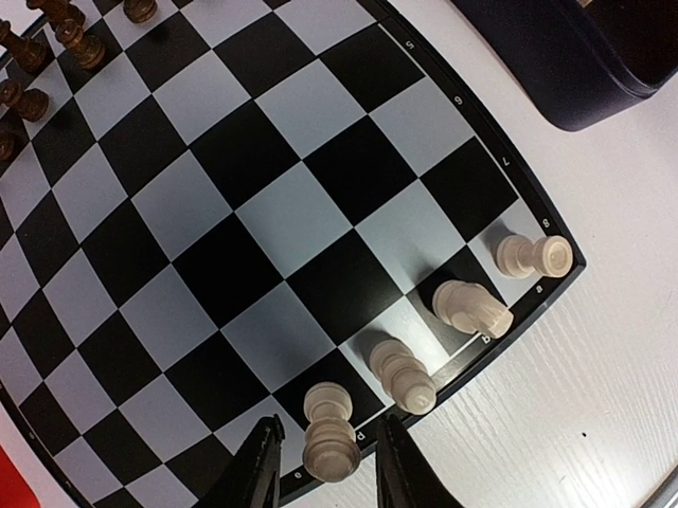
**Question:** How far off is the spot at pixel (403, 436) from whoever took this picture?
**Answer:** 3.1 inches

**Question:** How far off is the spot at pixel (319, 88) from whoever took this picture?
**Answer:** 5.2 inches

**Question:** How far off is the spot at pixel (368, 391) from whoever took this picture?
**Answer:** 5.1 inches

**Question:** How far off is the spot at pixel (94, 434) from whoever took this picture?
**Answer:** 5.0 inches

**Question:** How far off is the spot at pixel (473, 227) from whoever took this picture?
**Answer:** 5.2 inches

**Question:** How far off is the spot at pixel (130, 424) from whoever took this picture?
**Answer:** 5.0 inches

**Question:** how far away is the spot at pixel (555, 298) from the camera in this shot
**Answer:** 5.3 inches

